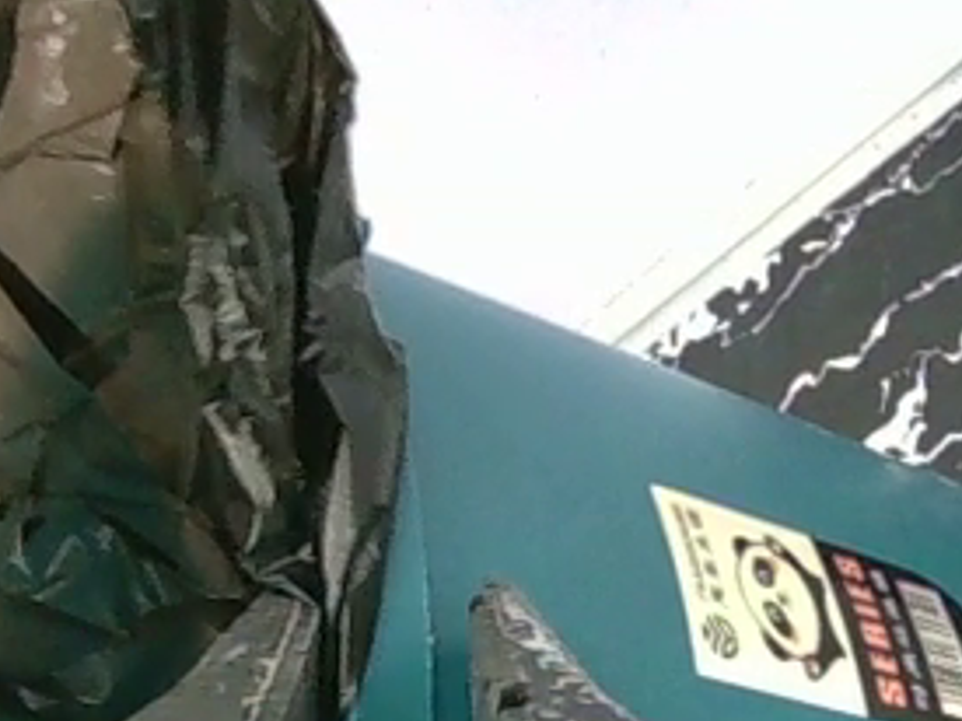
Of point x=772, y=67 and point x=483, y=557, point x=483, y=557 is higher.
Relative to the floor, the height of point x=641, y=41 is 54 mm.
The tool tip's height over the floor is 265 mm.
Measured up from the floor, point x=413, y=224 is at 73 mm.
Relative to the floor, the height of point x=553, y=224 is 19 mm.
